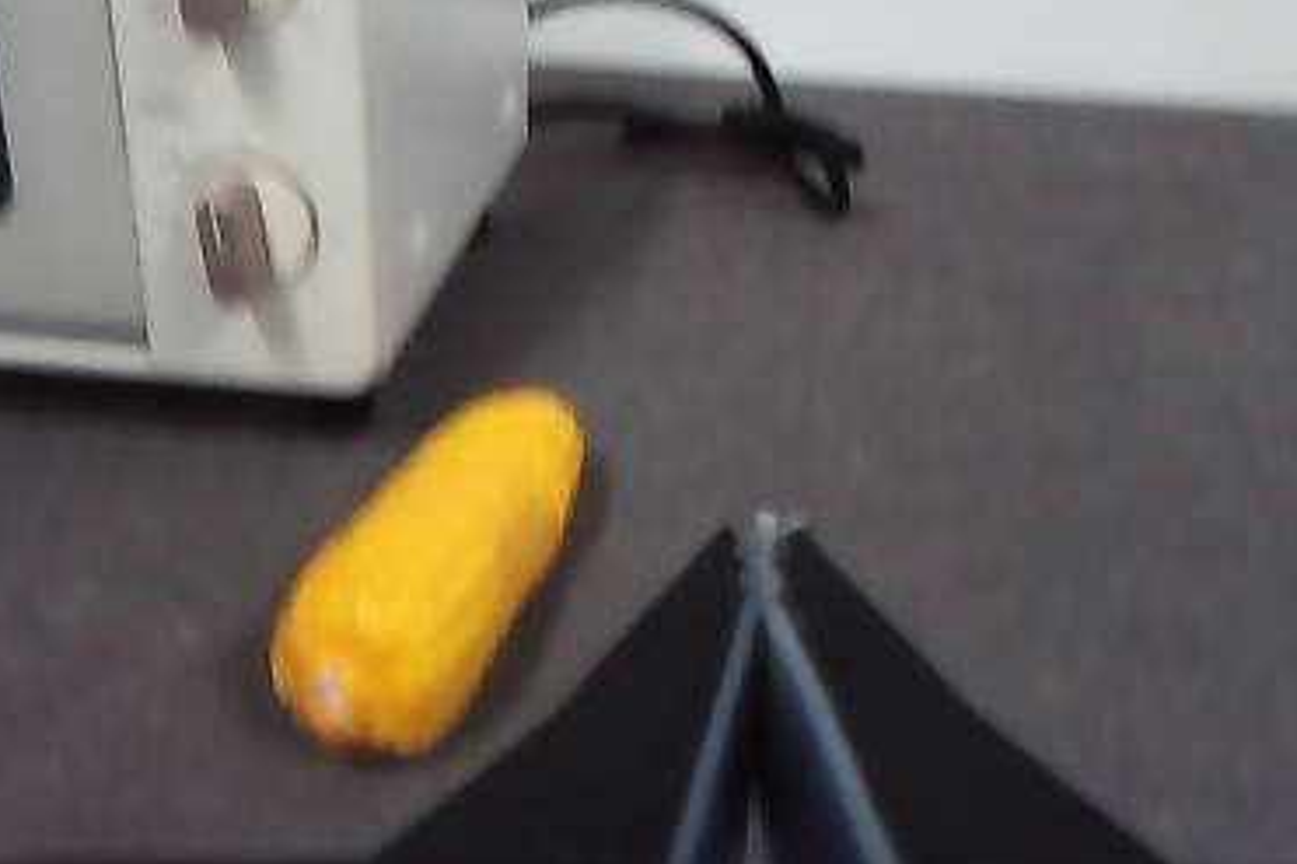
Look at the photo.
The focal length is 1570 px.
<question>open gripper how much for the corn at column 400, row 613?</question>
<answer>approx. 44 millimeters</answer>
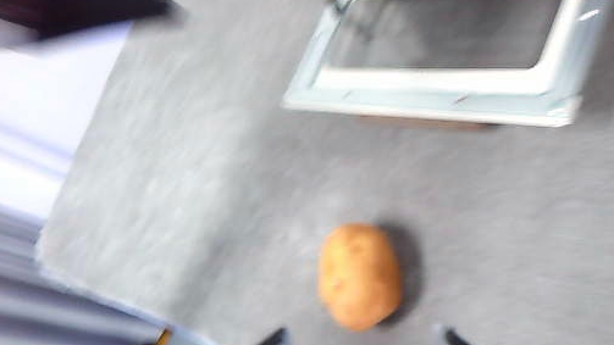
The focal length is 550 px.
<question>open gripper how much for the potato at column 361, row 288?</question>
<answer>approx. 65 millimeters</answer>
